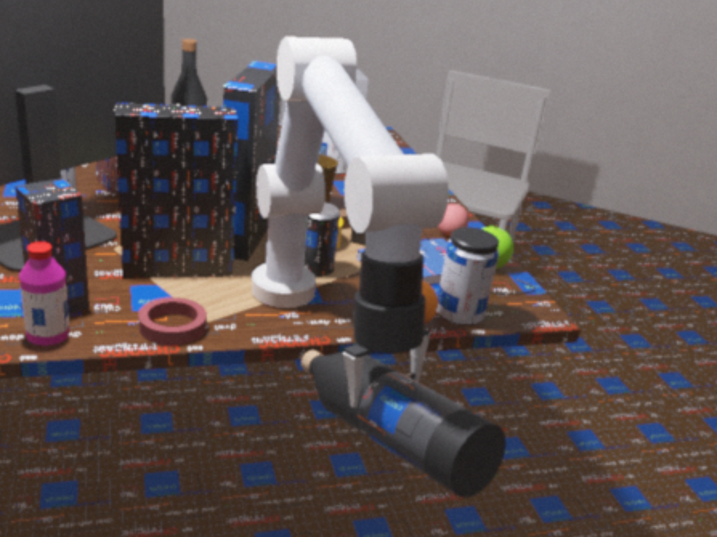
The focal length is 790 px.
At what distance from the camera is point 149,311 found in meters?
1.225

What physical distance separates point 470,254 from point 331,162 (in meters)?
0.508

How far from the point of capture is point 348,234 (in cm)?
160.2

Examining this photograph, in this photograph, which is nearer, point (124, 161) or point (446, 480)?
point (446, 480)

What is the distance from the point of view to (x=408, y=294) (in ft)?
2.899

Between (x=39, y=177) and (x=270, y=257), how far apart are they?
423 mm

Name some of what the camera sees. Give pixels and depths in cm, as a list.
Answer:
- box (60, 230): 116.2 cm

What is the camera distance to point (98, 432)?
92.37 inches

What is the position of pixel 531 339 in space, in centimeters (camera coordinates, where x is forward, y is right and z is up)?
(134.8, 29.7, -12.1)

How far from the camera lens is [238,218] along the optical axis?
1.414 m

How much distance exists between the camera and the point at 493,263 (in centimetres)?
129.0

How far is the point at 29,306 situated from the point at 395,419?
1.878ft

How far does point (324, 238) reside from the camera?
4.546 feet

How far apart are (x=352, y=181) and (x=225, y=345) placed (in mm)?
435

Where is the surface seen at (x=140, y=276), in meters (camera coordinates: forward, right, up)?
(1.349, -0.373, -0.014)

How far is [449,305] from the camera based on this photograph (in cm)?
132.1
